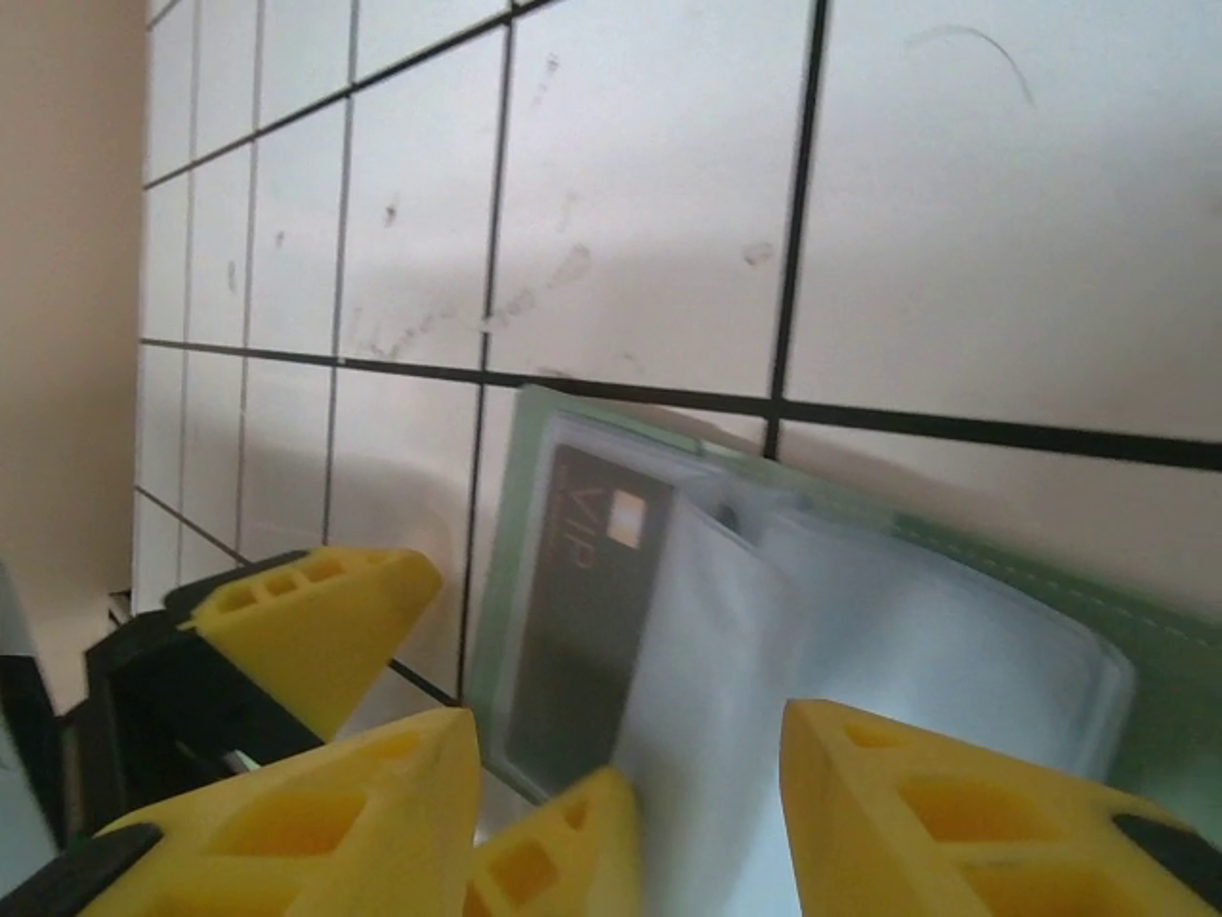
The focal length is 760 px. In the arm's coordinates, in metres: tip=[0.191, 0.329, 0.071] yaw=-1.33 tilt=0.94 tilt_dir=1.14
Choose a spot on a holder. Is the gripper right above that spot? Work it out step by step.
Holder: at (516, 497)
Where the gripper would land: (852, 675)
Gap right in the picture: about -0.095 m
Gap up in the picture: about 0.034 m
Picture right, in the arm's axes = (cos(yaw), sin(yaw)) = (cos(-1.33), sin(-1.33)) = (0.238, -0.971)
Picture up, in the arm's axes = (-sin(yaw), cos(yaw)) = (0.971, 0.238)
Move = gap right * picture right + gap up * picture up = -0.095 * (0.238, -0.971) + 0.034 * (0.971, 0.238) = (0.010, 0.100) m
New position = tip + move = (0.191, 0.329) + (0.010, 0.100) = (0.201, 0.429) m
Distance to move = sqrt(0.010^2 + 0.100^2) = 0.100 m
Lined up (within 0.02 m)? 0.100 >= 0.02, so no
